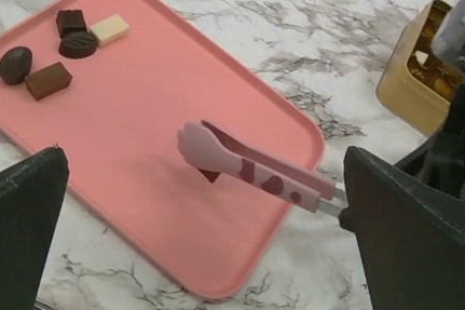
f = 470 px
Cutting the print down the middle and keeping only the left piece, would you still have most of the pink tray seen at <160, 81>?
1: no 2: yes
2

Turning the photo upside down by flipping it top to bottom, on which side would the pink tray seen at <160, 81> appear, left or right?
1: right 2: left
2

